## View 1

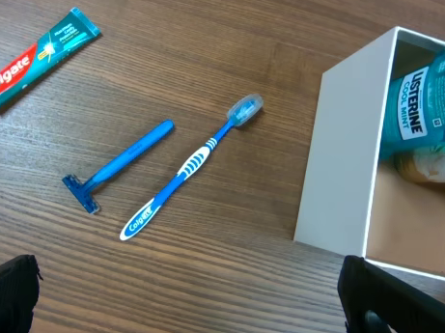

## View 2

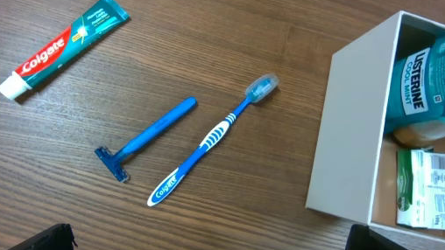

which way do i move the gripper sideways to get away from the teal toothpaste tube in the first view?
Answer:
right
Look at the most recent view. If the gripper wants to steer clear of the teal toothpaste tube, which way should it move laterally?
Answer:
right
